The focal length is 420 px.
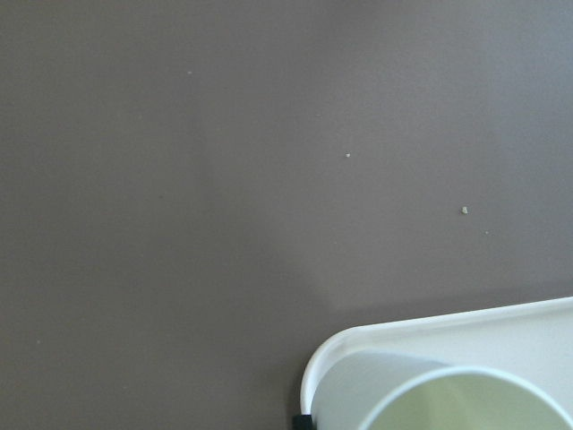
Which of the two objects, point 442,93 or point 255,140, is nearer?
point 255,140

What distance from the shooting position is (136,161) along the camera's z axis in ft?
0.771

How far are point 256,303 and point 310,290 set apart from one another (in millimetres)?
31

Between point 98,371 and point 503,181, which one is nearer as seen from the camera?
point 98,371

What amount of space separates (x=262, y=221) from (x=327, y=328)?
0.232 ft

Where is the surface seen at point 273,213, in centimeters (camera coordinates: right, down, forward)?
(-0.8, -0.2, 24.2)

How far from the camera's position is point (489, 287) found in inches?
9.99

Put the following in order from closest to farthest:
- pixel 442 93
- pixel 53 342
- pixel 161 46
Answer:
pixel 53 342 → pixel 161 46 → pixel 442 93

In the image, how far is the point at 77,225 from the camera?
225 mm

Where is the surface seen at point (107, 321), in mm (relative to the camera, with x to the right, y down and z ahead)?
(-94, 55, 220)

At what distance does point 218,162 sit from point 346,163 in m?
0.077

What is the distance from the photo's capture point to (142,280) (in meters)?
0.225

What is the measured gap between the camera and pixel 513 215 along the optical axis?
26.4 cm

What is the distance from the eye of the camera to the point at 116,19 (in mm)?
247

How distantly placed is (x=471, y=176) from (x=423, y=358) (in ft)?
0.384

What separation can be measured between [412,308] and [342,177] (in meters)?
0.087

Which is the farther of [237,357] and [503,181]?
[503,181]

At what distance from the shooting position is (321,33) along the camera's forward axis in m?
0.265

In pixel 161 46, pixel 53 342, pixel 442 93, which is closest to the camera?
pixel 53 342

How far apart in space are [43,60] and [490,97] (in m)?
0.276

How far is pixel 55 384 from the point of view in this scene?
21.1 centimetres

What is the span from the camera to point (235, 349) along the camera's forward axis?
0.227 metres

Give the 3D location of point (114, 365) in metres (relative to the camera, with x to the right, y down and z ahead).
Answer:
(-0.090, 0.077, 0.216)
